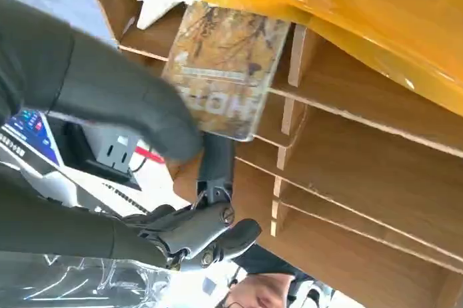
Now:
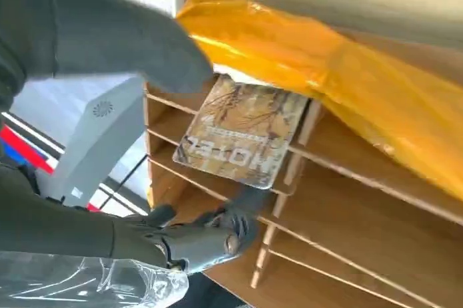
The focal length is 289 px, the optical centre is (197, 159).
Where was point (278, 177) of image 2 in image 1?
[275, 126]
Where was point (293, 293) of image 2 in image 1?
[316, 239]
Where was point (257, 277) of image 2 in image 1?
[275, 227]
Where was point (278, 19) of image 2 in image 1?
out of view
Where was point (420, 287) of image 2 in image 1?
[455, 242]
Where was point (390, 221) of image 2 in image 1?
[423, 164]
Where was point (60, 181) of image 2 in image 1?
[104, 132]
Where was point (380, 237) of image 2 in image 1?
[408, 184]
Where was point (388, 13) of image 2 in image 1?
out of view
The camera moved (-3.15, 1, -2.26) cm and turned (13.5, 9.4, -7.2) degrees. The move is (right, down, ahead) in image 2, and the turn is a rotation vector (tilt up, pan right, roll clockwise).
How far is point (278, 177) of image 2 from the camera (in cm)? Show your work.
Match in image 1: (275, 126)
Lens distortion: small
Without the rotation = (275, 126) rotated by (-13.5, -9.4, 7.2) degrees = (225, 201)
Parallax in x = 225 − 278 = -53 px
Pixels from centre = 225 − 197 = 28 px
Depth = (focal length × move right − pixels from centre × move ahead) / parallax = (289 × (-3.15) − 28 × (-2.26)) / (-53) = (-910.35 − (-63.28)) / (-53) = -847.07 / (-53) = 16.0 cm
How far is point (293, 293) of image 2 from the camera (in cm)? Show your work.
Match in image 1: (316, 239)
Lens distortion: small
Without the rotation = (316, 239) rotated by (-13.5, -9.4, 7.2) degrees = (257, 325)
Parallax in x = 257 − 293 = -36 px
Pixels from centre = 257 − 197 = 60 px
Depth = (focal length × move right − pixels from centre × move ahead) / parallax = (289 × (-3.15) − 60 × (-2.26)) / (-36) = (-910.35 − (-135.6)) / (-36) = -774.75 / (-36) = 21.5 cm
